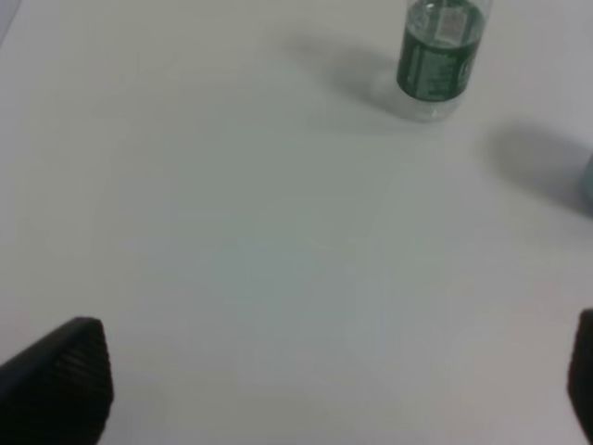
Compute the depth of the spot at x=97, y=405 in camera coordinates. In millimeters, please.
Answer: 119 mm.
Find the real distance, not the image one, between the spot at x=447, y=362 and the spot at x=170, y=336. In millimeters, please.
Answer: 156 mm.
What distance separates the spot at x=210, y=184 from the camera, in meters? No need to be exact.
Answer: 0.38 m.
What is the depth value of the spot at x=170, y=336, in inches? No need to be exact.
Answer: 13 in.
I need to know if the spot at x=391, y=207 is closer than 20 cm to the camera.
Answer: No.
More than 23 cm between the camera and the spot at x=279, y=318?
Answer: Yes.
